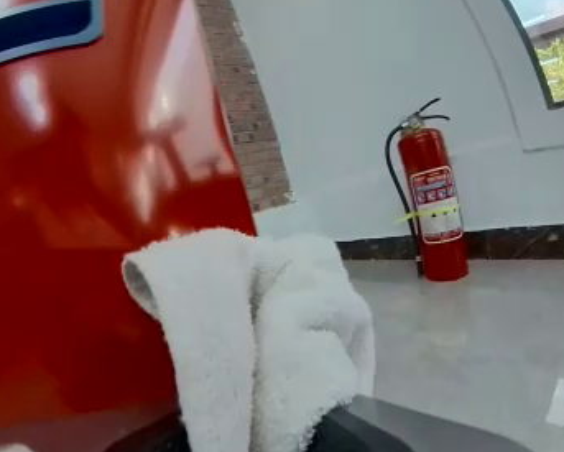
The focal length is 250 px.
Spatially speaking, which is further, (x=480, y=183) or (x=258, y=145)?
(x=258, y=145)

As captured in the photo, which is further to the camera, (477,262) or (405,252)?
(405,252)

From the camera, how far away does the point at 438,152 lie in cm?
59.7

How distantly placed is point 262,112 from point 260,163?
308 mm

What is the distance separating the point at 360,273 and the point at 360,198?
0.320 meters

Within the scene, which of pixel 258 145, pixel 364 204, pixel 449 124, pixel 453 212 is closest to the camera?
pixel 453 212

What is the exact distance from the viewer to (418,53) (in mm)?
688

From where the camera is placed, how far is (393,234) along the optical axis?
36.74 inches

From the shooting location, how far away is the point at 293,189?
4.541 ft

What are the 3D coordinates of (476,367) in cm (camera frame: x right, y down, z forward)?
(29.9, 20.2, 28.8)

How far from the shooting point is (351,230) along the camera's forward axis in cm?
111.0

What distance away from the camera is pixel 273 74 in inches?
49.87

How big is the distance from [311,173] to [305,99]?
0.354 m

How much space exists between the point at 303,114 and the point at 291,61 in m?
0.273

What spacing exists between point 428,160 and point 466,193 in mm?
214

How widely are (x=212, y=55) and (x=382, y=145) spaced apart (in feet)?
3.397

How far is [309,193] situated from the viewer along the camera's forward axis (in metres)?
1.280

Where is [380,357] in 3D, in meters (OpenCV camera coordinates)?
(0.183, 0.234, 0.398)

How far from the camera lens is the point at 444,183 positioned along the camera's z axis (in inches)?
23.44

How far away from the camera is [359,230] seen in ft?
3.510

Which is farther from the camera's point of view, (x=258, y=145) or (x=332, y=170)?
(x=258, y=145)

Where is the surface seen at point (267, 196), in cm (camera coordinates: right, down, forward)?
(-7.7, -15.6, 131.0)

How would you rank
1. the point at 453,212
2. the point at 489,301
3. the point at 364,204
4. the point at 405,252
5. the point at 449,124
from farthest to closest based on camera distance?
the point at 364,204 → the point at 405,252 → the point at 449,124 → the point at 453,212 → the point at 489,301
